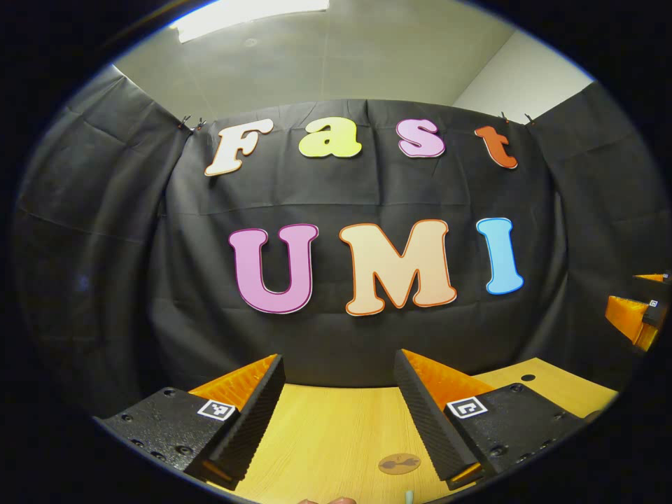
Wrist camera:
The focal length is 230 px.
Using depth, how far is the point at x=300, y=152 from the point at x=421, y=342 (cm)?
86.4 cm
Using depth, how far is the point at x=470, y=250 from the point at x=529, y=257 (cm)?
30.8 cm
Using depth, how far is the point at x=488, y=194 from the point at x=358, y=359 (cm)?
82.3 cm
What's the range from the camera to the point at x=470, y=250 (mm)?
666 mm
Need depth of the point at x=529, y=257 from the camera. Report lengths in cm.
63.9 cm
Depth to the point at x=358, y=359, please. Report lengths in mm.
638 mm
